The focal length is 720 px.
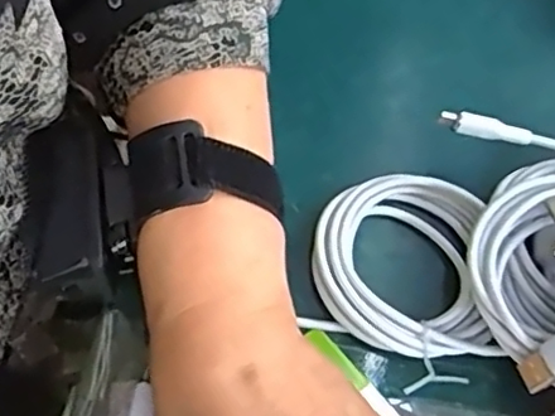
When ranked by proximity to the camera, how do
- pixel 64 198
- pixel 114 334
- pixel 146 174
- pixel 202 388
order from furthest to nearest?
pixel 64 198 > pixel 114 334 > pixel 146 174 > pixel 202 388

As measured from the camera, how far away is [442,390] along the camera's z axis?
30.1 cm

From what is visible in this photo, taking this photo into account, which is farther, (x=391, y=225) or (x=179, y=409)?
(x=391, y=225)

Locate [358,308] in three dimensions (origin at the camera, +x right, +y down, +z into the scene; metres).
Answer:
(0.034, 0.042, 0.304)

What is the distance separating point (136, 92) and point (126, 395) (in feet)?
0.410

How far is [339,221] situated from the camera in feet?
1.047

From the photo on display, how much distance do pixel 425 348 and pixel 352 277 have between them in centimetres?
4.2

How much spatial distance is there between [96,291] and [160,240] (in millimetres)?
45

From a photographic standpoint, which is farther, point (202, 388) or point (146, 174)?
point (146, 174)

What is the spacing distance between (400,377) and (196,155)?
0.411 ft

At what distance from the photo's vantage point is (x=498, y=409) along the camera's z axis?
30.1cm

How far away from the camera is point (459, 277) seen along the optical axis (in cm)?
31.5

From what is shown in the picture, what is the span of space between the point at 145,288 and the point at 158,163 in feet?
0.159

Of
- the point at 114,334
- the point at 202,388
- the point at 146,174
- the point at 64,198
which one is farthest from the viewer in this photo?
the point at 64,198

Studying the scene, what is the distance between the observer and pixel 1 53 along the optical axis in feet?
0.782

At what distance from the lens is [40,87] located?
0.275 metres

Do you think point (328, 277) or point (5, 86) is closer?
point (5, 86)

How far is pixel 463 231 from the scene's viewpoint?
32.5 cm

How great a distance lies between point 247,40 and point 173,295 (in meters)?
0.111

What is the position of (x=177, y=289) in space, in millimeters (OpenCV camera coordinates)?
(-36, 30, 260)

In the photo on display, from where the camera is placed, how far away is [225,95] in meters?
0.287

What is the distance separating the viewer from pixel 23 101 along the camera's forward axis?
10.64 inches

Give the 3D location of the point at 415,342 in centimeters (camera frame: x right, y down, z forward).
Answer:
(5.7, 5.6, 30.0)
